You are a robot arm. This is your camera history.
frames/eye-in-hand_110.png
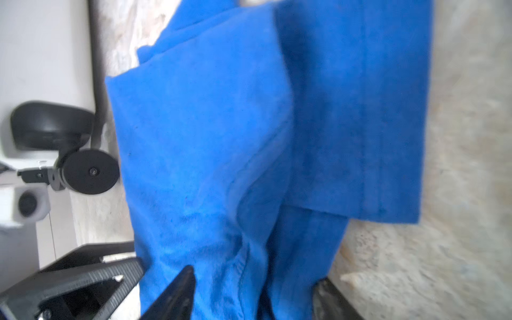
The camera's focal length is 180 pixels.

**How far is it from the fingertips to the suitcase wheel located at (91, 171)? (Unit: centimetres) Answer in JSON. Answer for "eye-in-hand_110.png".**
{"estimate_cm": 25.9}

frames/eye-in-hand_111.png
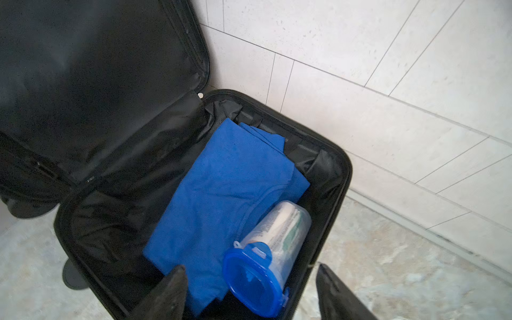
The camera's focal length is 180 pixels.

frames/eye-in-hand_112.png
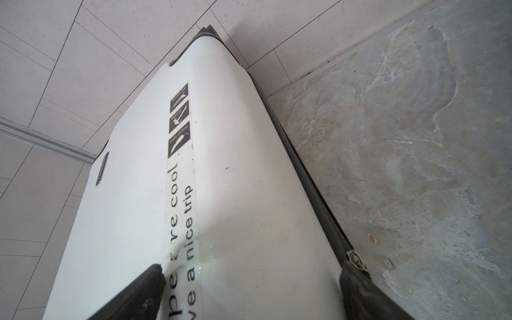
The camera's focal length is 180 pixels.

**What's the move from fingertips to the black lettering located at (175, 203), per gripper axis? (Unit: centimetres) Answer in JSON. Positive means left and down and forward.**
{"left_cm": 4.5, "down_cm": -1.9, "forward_cm": 3.4}

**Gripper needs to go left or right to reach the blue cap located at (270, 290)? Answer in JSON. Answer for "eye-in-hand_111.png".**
{"estimate": "right"}

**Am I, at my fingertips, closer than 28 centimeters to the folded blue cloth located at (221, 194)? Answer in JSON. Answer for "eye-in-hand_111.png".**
{"estimate": true}

